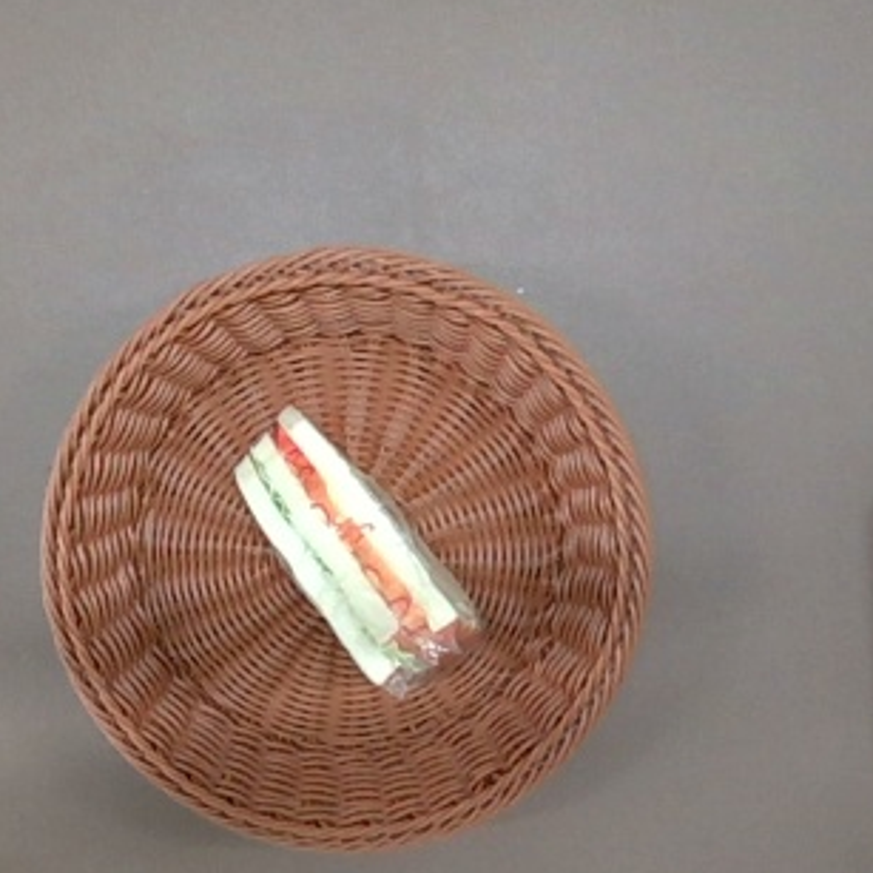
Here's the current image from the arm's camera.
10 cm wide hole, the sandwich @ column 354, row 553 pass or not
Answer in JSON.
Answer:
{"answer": true}
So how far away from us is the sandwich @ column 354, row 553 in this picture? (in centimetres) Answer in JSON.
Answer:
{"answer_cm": 47.9}
